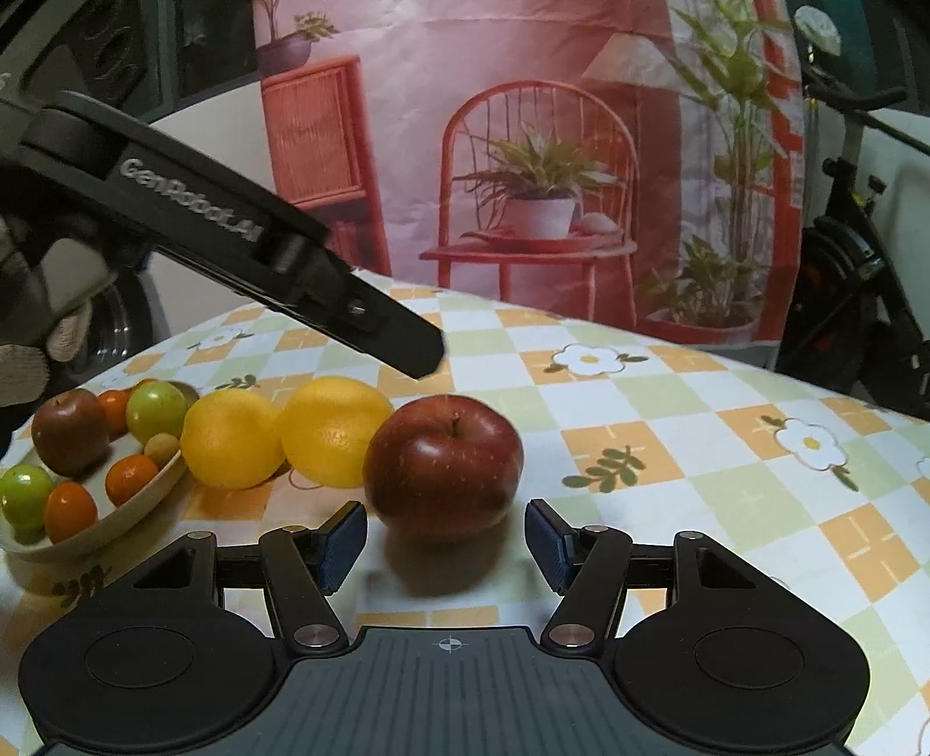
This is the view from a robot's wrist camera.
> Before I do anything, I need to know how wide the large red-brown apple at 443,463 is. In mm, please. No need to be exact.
55 millimeters
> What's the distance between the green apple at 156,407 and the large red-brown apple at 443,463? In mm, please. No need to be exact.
208 millimeters
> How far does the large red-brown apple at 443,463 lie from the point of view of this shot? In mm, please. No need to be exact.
140 millimeters
